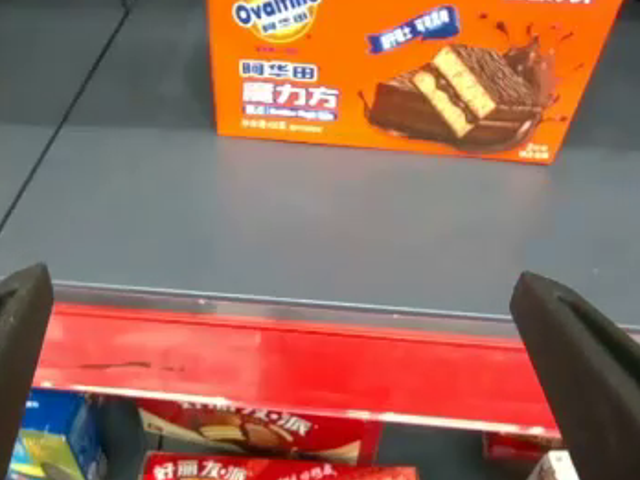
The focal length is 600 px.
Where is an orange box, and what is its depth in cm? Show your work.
Location: (405, 67)
Endpoints: (212, 69), (593, 69)
Span in the image = 593 − 212 = 381 px
Actual span ≈ 17.2 cm
Depth = focal length × actual span / span in the image = 600 × 17.2 / 381 = 27.1 cm
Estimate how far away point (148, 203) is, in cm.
29.0
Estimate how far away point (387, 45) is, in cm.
27.1
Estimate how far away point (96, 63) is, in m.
0.386
